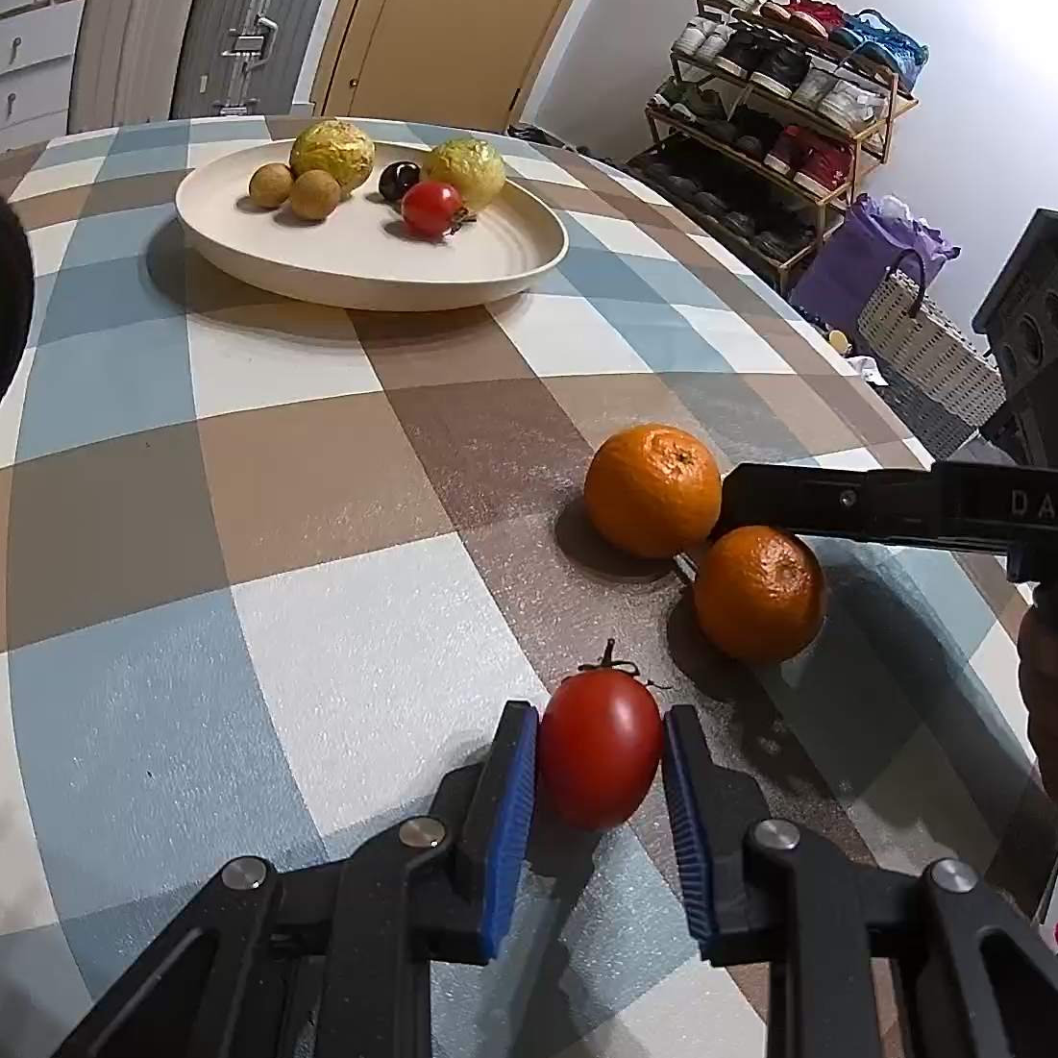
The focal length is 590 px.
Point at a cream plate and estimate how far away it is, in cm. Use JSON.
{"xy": [370, 223], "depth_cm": 27.9}
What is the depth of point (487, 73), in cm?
180.8
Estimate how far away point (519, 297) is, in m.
0.293
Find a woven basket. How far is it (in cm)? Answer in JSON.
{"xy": [926, 360], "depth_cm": 104.9}
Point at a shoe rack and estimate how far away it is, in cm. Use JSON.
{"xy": [782, 110], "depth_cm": 132.3}
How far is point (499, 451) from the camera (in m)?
0.216
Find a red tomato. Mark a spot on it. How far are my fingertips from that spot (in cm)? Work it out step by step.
Where the fingertips would meet: at (598, 725), depth ≈ 13.1 cm
Red tomato: at (598, 761), depth ≈ 11.9 cm
Forward = object depth − fingertip depth = 11.9 − 13.1 = -1.2 cm
Right of the fingertips ≈ 0.0 cm
Down from the fingertips ≈ 0.5 cm
Total distance = √(forward² + right² + down²) = √((-1.2)² + 0.0² + 0.5²) = 1.3 cm
